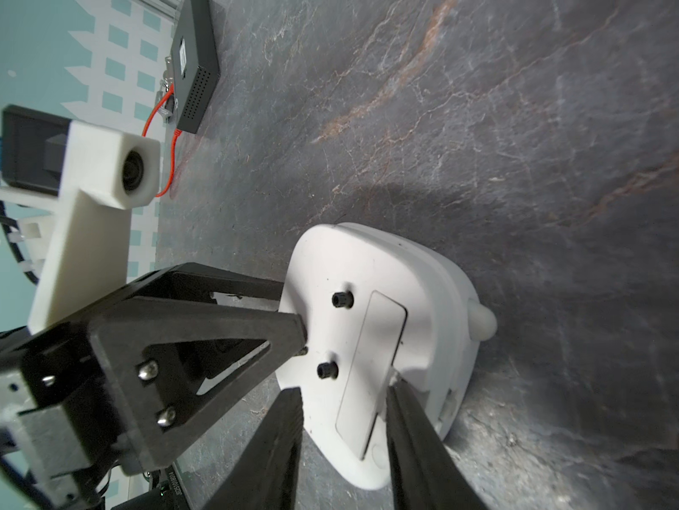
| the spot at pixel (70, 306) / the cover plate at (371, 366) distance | 4.8 inches |
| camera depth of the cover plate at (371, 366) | 4.3 inches |
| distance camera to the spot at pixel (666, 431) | 3.1 inches |
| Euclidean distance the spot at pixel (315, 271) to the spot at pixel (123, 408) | 3.5 inches |
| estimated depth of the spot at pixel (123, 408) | 4.5 inches |
